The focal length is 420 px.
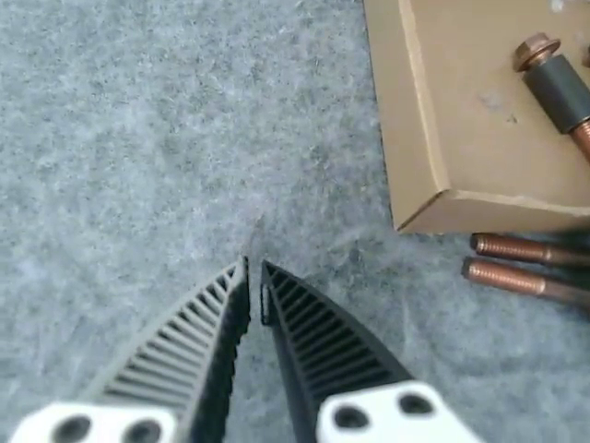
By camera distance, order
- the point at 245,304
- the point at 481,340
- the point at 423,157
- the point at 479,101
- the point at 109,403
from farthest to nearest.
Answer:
the point at 479,101 > the point at 481,340 > the point at 423,157 > the point at 245,304 > the point at 109,403

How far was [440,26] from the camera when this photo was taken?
21.9cm

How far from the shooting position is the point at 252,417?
150mm

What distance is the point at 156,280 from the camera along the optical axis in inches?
6.39

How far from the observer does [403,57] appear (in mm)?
161

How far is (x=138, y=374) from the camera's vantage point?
85 millimetres

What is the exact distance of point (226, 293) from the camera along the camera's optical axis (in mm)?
111

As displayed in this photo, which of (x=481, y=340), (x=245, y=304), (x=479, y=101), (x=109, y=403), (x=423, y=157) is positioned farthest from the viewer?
(x=479, y=101)

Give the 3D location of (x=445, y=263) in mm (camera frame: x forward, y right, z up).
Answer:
(177, 65, -18)

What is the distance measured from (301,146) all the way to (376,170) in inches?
1.40

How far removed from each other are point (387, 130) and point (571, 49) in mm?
127

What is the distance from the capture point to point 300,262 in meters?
0.17

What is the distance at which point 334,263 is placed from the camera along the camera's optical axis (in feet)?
0.56

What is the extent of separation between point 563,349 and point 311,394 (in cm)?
14.0

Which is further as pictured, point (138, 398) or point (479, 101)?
point (479, 101)

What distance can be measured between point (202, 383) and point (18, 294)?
11.2 centimetres

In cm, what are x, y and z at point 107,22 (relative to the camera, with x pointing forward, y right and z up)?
(20.1, -8.9, 9.6)

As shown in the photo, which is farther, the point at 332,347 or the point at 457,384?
the point at 457,384

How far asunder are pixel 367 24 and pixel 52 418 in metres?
0.21

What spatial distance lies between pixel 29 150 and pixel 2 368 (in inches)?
3.41

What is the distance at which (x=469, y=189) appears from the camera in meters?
0.19

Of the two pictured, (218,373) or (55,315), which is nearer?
(218,373)

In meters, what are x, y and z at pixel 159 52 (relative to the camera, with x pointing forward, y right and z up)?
(0.198, -0.063, 0.081)
